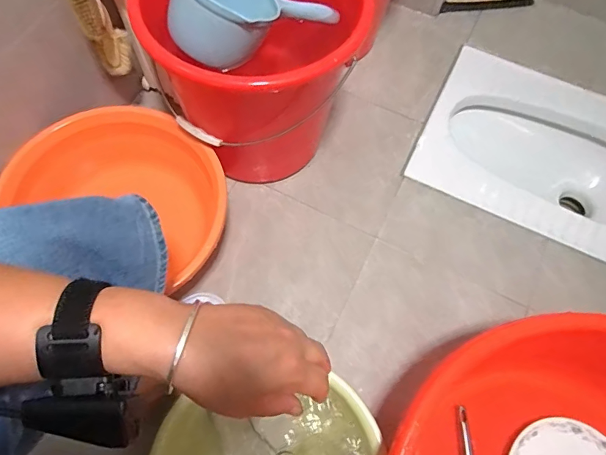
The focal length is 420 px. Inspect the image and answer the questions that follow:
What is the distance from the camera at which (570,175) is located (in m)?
1.091

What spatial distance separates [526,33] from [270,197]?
868 millimetres

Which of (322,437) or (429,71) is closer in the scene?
(322,437)

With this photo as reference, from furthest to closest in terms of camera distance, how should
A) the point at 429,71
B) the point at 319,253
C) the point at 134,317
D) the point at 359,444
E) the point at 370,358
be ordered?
the point at 429,71, the point at 319,253, the point at 370,358, the point at 359,444, the point at 134,317

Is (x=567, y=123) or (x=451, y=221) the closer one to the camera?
(x=451, y=221)

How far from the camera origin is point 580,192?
1.082m

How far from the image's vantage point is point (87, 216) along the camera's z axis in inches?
15.74

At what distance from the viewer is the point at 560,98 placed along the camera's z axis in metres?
1.034

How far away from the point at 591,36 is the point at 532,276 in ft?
2.423

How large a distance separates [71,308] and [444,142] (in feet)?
2.967

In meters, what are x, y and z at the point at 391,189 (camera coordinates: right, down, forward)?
(0.184, -0.079, 0.902)

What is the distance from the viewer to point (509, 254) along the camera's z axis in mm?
846

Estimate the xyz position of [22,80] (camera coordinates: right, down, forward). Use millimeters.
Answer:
(-492, -257, 726)

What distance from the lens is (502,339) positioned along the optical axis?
578 millimetres

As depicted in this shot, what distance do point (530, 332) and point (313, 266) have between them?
0.383 meters

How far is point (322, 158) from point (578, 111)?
625 mm

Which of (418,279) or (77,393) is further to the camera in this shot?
(418,279)

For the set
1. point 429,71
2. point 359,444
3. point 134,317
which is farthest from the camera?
point 429,71

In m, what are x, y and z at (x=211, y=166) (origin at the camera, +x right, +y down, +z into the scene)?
(-0.178, -0.116, 0.809)

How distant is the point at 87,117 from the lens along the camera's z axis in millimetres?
755

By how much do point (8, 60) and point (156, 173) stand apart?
0.294 metres

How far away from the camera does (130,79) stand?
903 mm

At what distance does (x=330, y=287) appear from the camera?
0.808 metres
